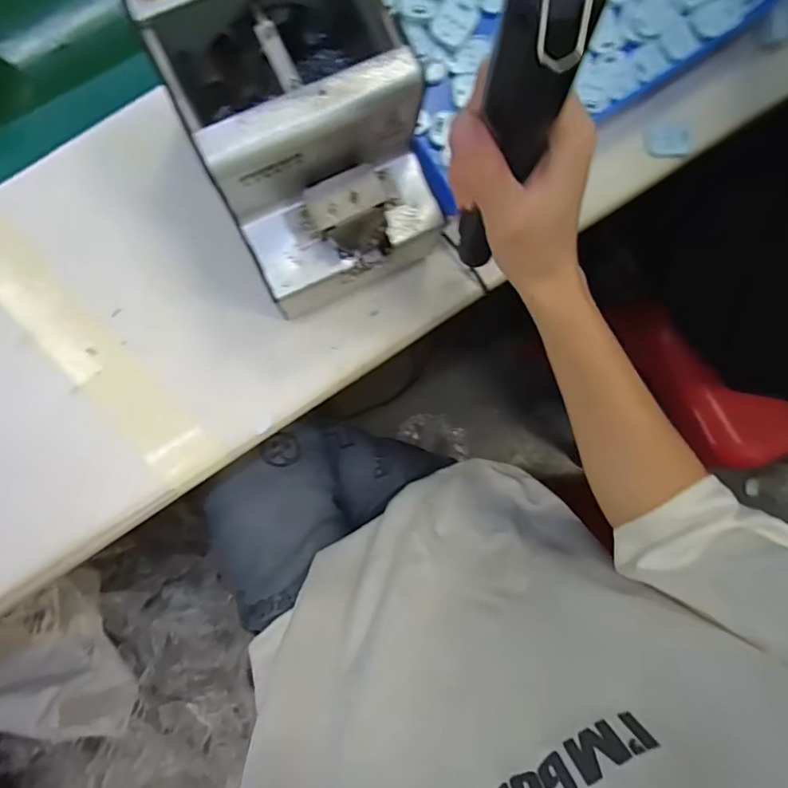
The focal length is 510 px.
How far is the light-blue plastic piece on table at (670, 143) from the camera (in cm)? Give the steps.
Endpoints: (643, 141), (692, 141)
Actual span: about 4.1 cm
Apparent span = 692 - 643 = 49 px
Distance from the camera = focal length * actual span / apparent span = 510 * 4.1 / 49 = 42.7 cm
